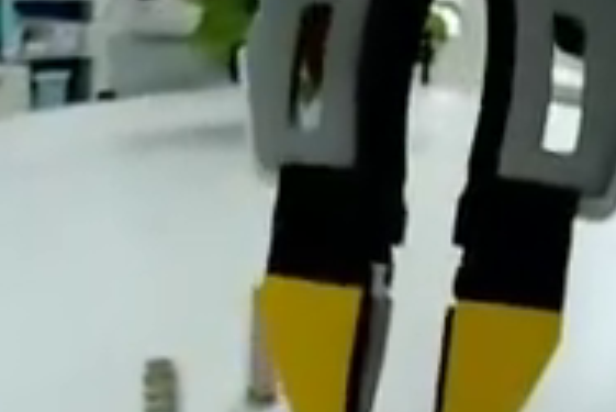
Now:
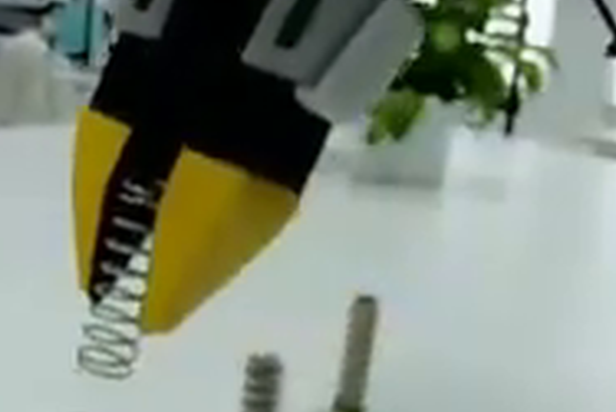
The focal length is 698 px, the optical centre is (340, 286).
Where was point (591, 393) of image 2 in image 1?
hidden
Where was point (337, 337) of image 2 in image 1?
[241, 327]
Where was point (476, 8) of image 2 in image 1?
out of view
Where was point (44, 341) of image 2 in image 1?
out of view
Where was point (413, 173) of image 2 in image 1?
hidden
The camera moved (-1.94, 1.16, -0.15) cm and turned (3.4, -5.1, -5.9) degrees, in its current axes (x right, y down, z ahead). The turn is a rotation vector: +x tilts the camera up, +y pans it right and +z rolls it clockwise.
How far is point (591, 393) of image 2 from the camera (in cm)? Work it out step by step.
In image 1: hidden, so can't triangulate
Depth ≈ 38.6 cm
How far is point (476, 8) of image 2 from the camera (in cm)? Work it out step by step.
In image 1: out of view, so can't triangulate
Depth ≈ 87.6 cm
